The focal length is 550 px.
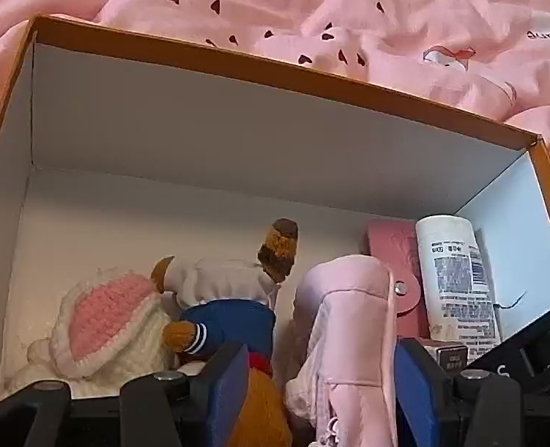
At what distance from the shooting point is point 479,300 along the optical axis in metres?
0.326

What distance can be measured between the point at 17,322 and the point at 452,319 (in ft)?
0.811

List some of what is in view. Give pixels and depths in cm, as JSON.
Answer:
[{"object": "box", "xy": [280, 70], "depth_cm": 26.2}]

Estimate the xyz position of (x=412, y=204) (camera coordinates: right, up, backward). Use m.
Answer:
(0.096, 0.014, -0.377)

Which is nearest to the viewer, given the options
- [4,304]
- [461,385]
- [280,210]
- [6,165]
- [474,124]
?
[461,385]

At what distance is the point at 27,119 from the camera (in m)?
0.261

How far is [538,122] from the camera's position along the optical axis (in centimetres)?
42.6

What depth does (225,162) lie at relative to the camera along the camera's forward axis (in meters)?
0.325

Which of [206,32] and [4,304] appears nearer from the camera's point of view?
[4,304]

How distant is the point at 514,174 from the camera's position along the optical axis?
33.4cm

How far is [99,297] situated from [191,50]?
11.9 cm

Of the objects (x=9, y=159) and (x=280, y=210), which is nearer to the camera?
(x=9, y=159)

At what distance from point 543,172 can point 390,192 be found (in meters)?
0.103

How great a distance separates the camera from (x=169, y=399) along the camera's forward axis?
0.099m

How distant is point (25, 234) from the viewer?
289 millimetres

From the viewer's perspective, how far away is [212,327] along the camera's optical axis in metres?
0.244

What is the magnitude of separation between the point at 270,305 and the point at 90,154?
140 millimetres

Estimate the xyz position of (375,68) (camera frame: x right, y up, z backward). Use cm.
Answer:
(8.3, 13.0, -44.2)
